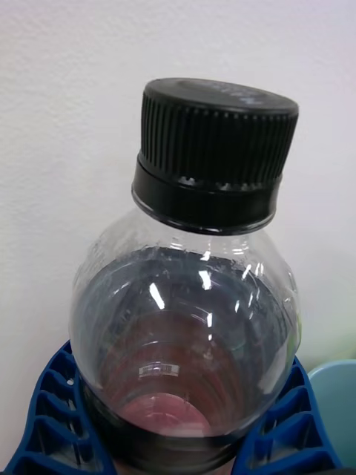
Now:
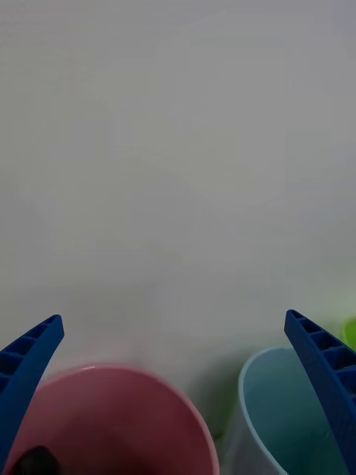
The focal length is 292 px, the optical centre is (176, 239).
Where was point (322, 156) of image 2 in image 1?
out of view
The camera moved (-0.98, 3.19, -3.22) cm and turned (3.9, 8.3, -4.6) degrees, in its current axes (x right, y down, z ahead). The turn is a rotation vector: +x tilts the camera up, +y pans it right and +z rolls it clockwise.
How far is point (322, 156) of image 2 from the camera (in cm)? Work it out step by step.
Match in image 1: out of view, so can't triangulate
Depth ≈ 27.8 cm
